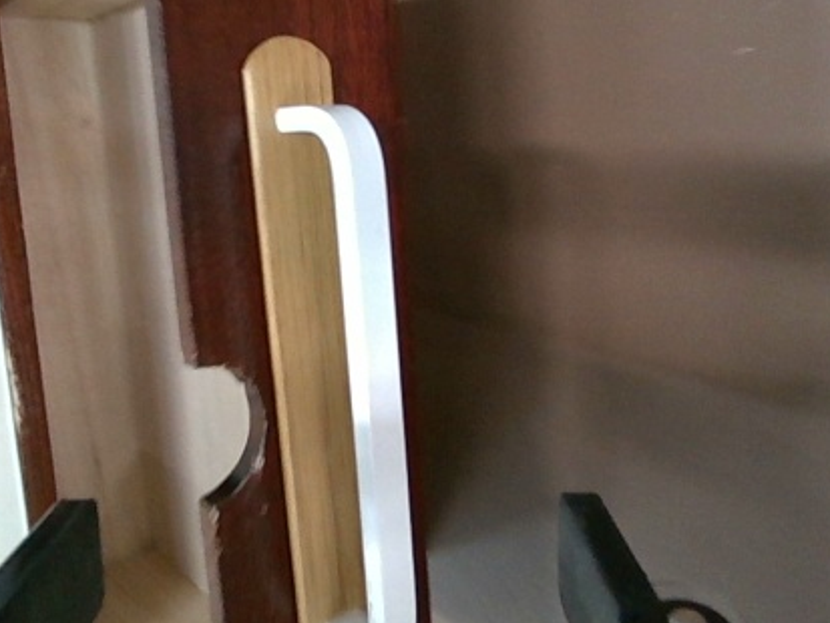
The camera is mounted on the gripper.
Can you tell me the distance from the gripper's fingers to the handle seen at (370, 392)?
52mm.
